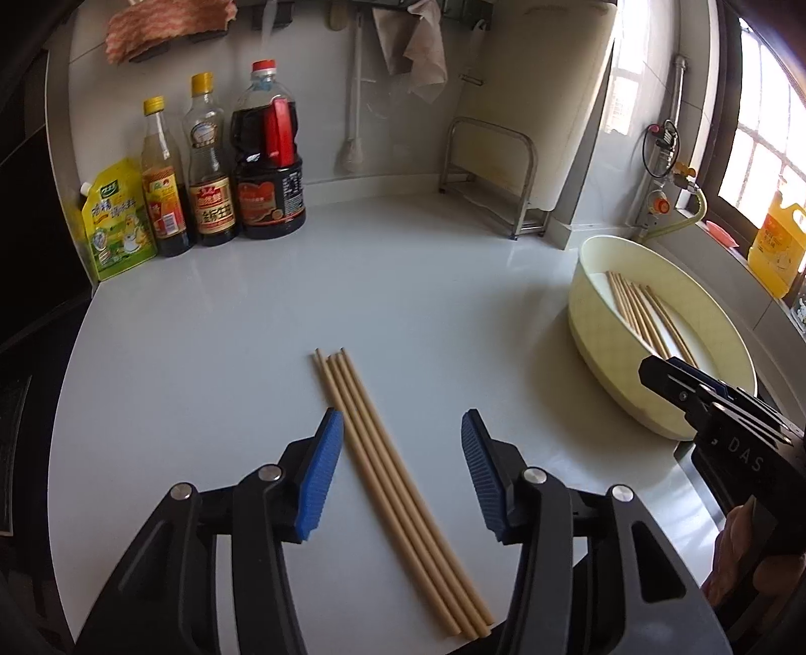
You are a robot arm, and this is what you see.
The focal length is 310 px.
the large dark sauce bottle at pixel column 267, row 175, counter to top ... 21.0 centimeters
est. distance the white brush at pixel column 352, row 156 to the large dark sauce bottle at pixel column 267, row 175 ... 17.7 centimeters
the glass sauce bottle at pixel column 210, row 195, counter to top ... 20.2 centimeters
